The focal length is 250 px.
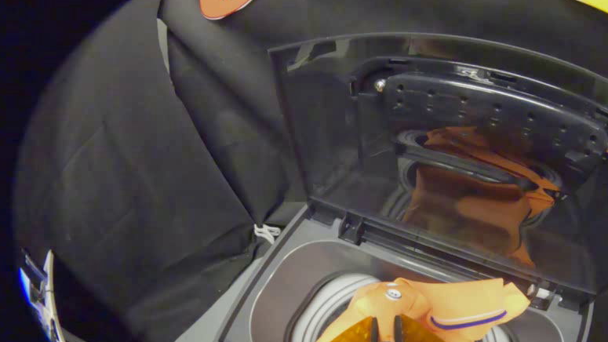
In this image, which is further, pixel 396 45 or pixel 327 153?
pixel 327 153

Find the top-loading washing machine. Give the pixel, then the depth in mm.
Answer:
[273,278], 260 mm

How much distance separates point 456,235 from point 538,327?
158 millimetres

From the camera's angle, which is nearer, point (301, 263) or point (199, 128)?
point (301, 263)

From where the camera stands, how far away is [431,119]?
0.486 ft

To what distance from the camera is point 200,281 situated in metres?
1.04

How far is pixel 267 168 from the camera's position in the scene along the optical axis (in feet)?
3.20

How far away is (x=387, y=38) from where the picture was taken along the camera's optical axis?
0.449 feet

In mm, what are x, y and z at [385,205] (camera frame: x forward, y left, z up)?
(238, -80, -38)

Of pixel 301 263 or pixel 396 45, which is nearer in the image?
pixel 396 45

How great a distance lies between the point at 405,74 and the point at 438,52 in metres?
0.03

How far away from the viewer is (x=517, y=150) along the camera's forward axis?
0.11 meters

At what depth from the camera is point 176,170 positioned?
84.1 cm

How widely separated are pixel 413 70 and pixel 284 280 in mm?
268

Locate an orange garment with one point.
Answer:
(457,309)

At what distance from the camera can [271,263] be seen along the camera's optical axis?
0.27m

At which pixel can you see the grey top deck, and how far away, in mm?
(556, 340), 87 mm

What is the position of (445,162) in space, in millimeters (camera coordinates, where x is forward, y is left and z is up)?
(163, -101, 10)

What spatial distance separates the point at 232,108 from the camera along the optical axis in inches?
31.90

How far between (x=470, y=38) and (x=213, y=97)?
0.83m
